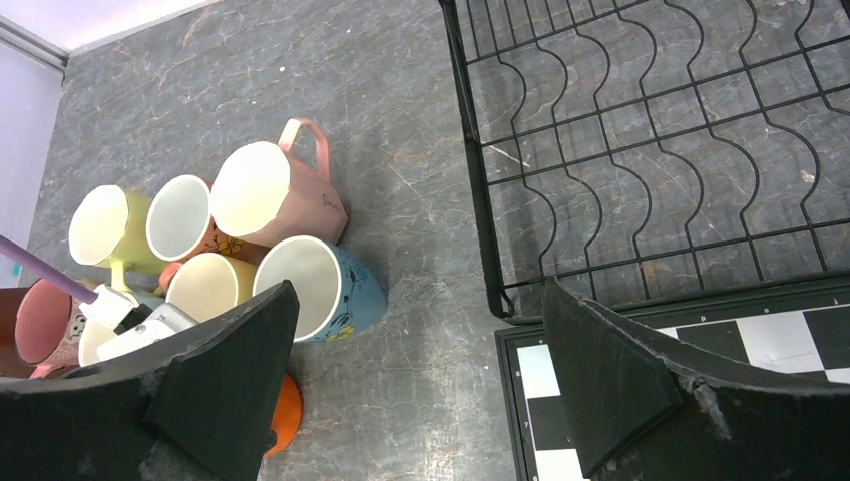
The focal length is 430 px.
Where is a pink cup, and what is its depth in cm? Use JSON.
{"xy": [51, 320], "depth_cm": 40.6}
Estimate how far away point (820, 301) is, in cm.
26.3
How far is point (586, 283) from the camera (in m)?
0.33
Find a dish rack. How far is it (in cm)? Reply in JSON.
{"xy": [657, 109], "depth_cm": 33.9}
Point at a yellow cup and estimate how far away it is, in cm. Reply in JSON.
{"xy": [107, 241], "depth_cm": 41.6}
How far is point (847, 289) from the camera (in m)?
0.26
